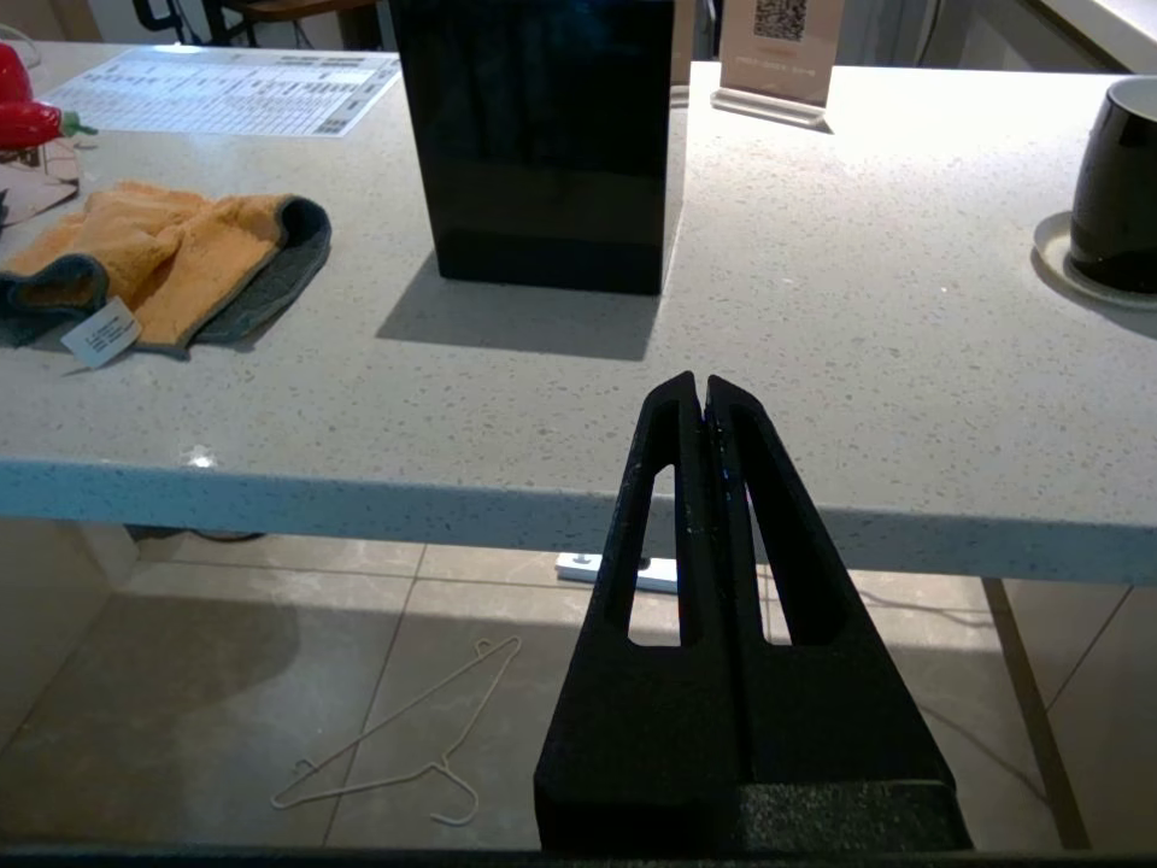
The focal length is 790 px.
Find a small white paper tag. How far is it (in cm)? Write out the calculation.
Location: (101, 332)
Edges: (75, 357), (132, 315)
Size in the image = √((132 − 75)² + (357 − 315)²) = 71 px
Physical size ≈ 3.0 cm
Distance = focal length × physical size ÷ size in the image = 790 × 3.0 ÷ 71 = 33.4 cm
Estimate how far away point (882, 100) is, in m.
0.68
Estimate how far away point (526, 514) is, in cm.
31.6
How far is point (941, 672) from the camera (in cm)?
122.0
